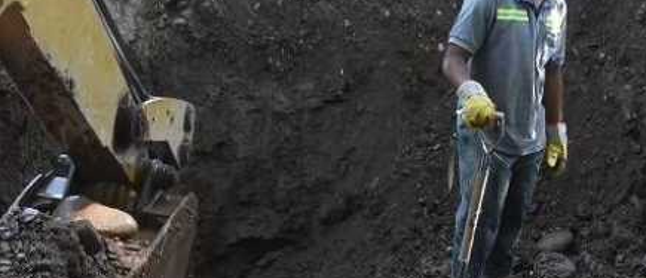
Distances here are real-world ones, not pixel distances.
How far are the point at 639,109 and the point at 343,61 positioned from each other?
1622 millimetres

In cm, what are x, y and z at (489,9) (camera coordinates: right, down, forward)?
(61, -47, 548)

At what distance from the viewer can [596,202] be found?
7173 mm

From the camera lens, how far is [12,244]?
5102mm

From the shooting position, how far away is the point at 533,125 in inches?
224

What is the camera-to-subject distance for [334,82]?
798cm

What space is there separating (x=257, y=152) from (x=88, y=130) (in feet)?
8.11

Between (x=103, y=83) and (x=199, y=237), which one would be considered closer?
(x=103, y=83)

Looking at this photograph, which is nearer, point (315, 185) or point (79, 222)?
point (79, 222)

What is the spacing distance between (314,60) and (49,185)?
2640 millimetres

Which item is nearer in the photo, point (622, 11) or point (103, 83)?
point (103, 83)

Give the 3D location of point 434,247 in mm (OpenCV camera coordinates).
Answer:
(529, 516, 7119)

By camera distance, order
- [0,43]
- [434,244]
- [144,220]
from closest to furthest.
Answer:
[0,43] → [144,220] → [434,244]

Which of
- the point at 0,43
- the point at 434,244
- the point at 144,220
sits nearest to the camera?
the point at 0,43

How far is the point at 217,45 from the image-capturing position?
8.04 m

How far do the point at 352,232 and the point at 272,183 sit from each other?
52 cm

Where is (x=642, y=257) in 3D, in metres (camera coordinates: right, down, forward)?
(1.46, 0.54, 6.87)

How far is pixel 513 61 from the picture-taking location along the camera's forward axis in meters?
5.53

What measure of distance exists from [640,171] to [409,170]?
3.80ft

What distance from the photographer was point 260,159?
7812mm

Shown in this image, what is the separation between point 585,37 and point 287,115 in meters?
1.61

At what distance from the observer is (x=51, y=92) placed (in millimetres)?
5132

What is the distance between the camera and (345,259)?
24.5 feet
